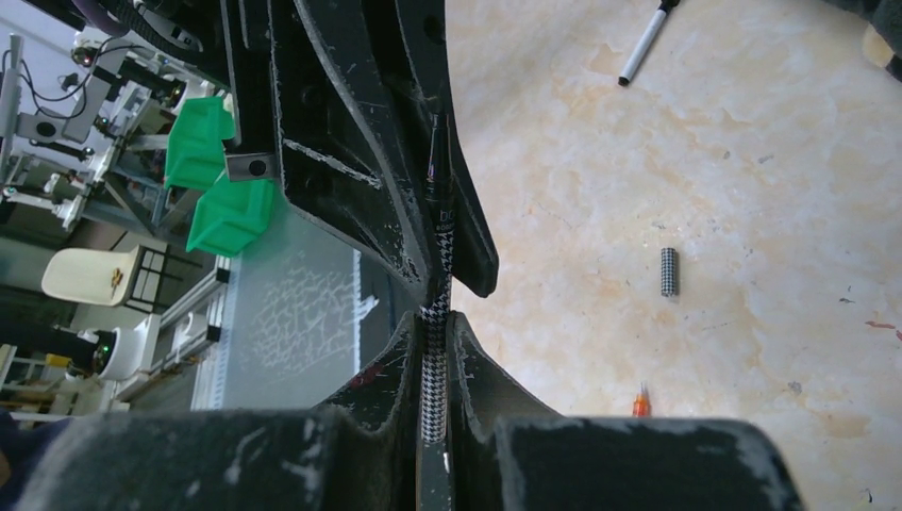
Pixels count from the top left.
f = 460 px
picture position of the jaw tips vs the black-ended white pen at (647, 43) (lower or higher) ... Lower.
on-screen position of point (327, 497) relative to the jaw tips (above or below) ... Below.
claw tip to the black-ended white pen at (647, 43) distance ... 38 centimetres.
